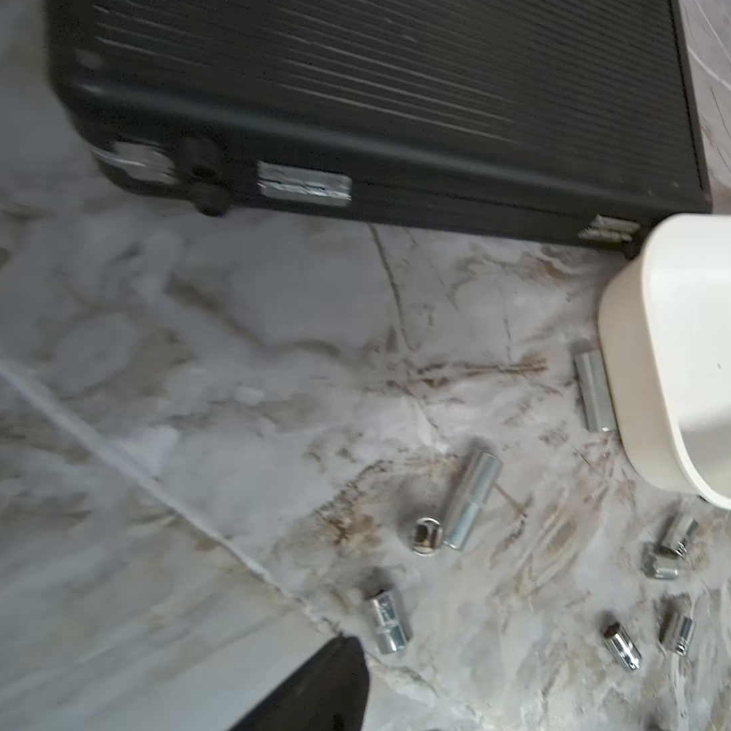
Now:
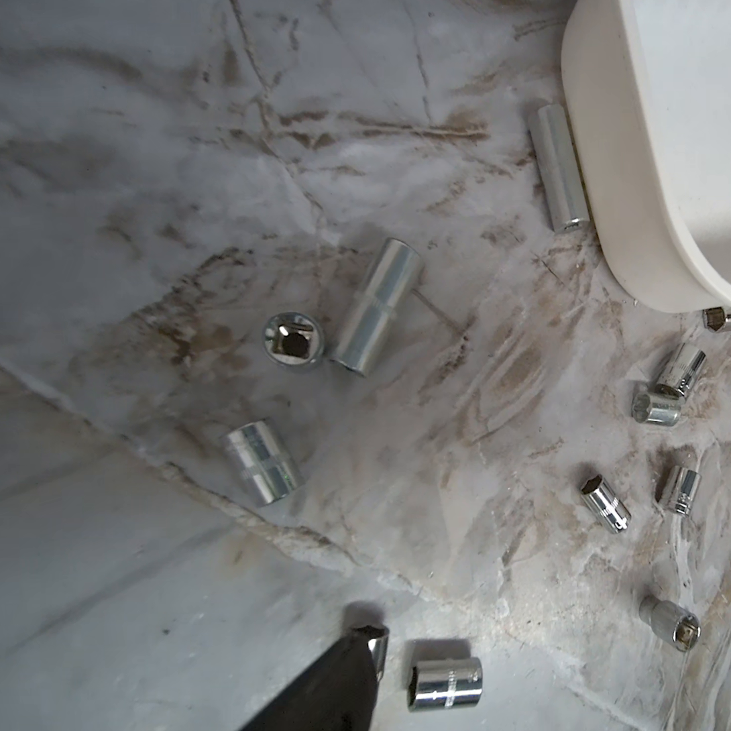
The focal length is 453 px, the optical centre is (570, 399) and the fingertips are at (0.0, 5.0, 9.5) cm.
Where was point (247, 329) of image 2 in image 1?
[383, 517]
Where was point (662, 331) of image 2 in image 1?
[665, 501]
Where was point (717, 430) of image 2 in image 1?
[707, 580]
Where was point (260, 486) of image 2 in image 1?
[389, 640]
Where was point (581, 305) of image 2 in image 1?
[606, 484]
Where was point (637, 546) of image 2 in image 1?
[644, 681]
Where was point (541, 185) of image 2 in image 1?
[581, 399]
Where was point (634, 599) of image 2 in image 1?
[641, 728]
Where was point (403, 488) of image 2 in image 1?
[474, 634]
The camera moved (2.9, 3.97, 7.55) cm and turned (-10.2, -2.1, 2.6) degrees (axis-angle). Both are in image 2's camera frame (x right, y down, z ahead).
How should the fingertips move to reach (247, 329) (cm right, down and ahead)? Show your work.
Same point in image 1: (383, 517)
Lens distortion: small
Corrected for the turn = (383, 517) rotated by (10.2, 2.1, -2.6) degrees = (411, 440)
Shift in x = 411 - 247 = 164 px
Pixels from centre = 411 - 570 = -159 px
Depth = (focal length · move right - pixels from centre · move ahead) / shift = (453 · 2.9 - (-159) · 7.55) / 164 = (1313.7 - (-1200.45)) / 164 = 2514.15 / 164 = 15.3 cm
Right of the camera ≈ -10.9 cm
Down from the camera ≈ -2.2 cm
From the fingertips = (right, down, depth) - fingertips = (-10.9, -2.2, 15.3) - (0.0, 5.0, 9.5) = (-10.9, -7.2, 5.8) cm
Between the fingers? no
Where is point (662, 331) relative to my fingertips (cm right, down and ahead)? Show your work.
Same point in image 1: (665, 501)
Lens distortion: small, but non-square pixels can throw off triangulation
Depth ≈ 23.9 cm
Right of the camera ≈ 4.9 cm
Down from the camera ≈ -3.4 cm
From the fingertips = (right, down, depth) - fingertips = (4.9, -3.4, 23.9) - (0.0, 5.0, 9.5) = (4.9, -8.4, 14.4) cm
Between the fingers? no
